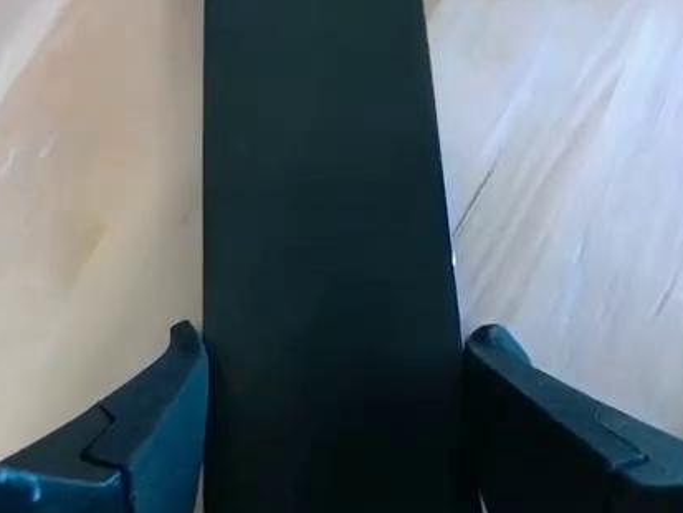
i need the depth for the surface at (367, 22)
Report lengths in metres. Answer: roughly 0.118 metres
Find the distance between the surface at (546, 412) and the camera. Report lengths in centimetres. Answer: roughly 7.6 centimetres
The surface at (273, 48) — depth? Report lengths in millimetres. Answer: roughly 115 millimetres
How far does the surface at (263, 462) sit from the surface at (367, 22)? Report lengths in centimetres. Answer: roughly 9.2 centimetres
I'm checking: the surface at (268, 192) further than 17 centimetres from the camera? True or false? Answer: false
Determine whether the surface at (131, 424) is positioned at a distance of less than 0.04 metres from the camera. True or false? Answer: false
